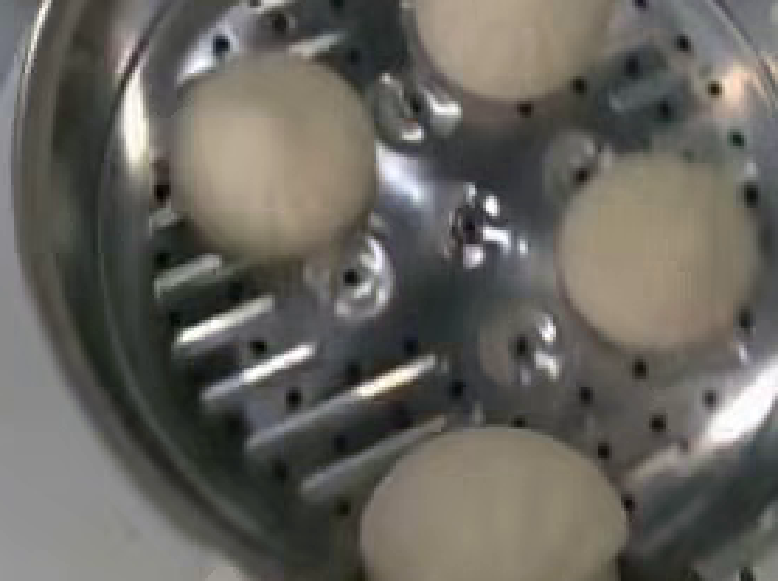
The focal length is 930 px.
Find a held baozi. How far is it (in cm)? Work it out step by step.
Location: (492, 531)
Edges: (360, 544), (622, 544)
Apparent span = 622 - 360 = 262 px
Physical span ≈ 6.6 cm
Distance from the camera = focal length * physical span / apparent span = 930 * 6.6 / 262 = 23.4 cm
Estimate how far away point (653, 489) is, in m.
0.357
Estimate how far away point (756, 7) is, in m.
0.363
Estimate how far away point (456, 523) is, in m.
0.230
